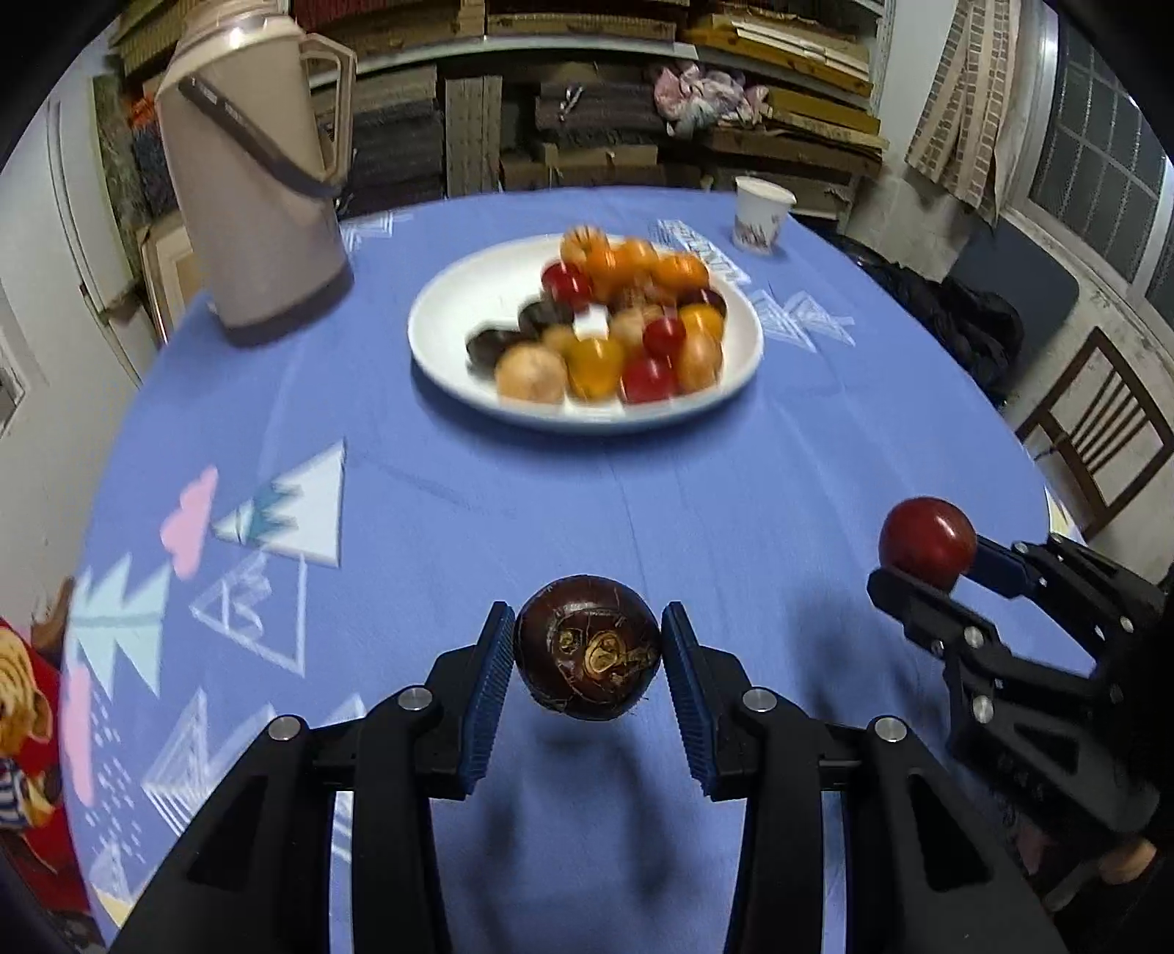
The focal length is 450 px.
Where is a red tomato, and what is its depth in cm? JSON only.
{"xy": [646, 379], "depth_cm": 26.0}
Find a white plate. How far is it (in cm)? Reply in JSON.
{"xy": [486, 286], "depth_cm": 35.3}
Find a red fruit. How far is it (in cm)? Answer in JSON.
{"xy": [927, 538], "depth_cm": 12.5}
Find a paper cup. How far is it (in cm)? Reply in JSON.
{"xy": [764, 203], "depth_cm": 40.4}
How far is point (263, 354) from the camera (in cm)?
32.9
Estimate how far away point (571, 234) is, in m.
0.351
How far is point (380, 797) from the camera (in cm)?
5.0
